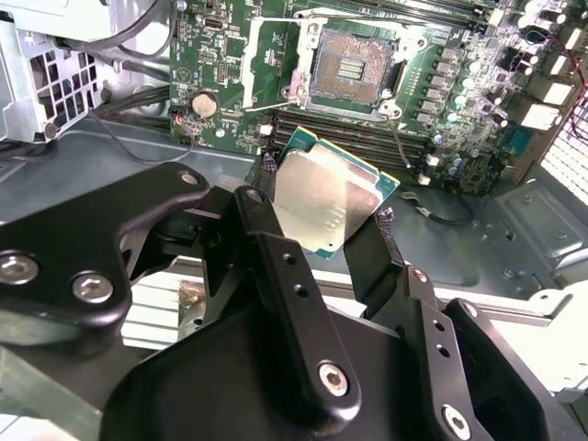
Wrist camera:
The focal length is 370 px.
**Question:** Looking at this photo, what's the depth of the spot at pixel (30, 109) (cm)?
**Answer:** Roughly 23.3cm.

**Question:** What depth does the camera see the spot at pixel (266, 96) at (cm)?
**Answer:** 30.3cm from the camera.

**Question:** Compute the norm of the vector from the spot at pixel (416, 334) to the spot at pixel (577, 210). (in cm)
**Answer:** approx 22.9cm

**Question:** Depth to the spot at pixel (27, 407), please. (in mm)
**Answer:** About 61mm.

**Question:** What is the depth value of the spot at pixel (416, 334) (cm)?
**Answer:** It's roughly 9.0cm from the lens.

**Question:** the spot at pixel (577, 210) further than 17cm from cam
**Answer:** Yes.

